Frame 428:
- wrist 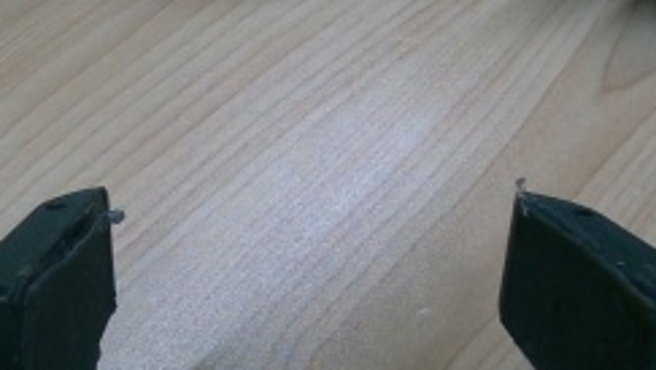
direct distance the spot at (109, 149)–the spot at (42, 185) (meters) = 0.019
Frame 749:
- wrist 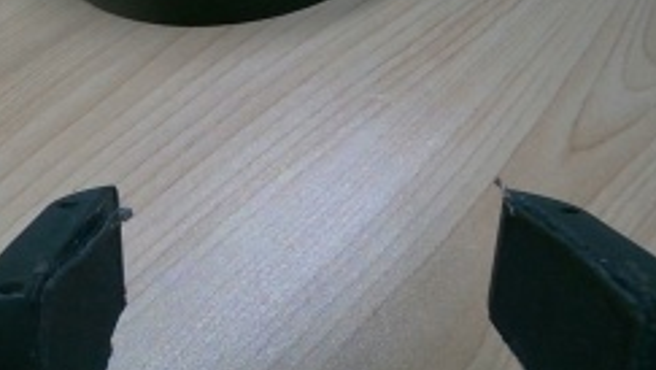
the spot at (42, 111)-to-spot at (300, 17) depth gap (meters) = 0.027
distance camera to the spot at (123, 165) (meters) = 0.164
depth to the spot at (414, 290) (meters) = 0.142
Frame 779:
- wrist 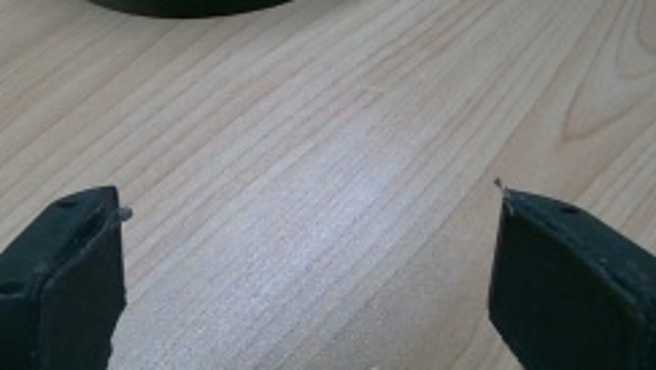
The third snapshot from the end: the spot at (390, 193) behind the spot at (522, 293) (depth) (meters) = 0.050
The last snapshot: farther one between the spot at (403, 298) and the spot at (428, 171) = spot at (428, 171)
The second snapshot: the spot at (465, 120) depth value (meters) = 0.175
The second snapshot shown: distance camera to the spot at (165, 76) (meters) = 0.186
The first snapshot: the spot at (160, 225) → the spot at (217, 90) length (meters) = 0.046
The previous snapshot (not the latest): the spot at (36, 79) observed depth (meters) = 0.186
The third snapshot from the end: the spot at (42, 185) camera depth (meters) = 0.143
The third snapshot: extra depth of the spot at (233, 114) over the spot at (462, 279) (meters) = 0.031
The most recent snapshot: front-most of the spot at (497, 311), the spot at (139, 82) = spot at (497, 311)
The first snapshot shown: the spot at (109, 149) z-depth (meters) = 0.150
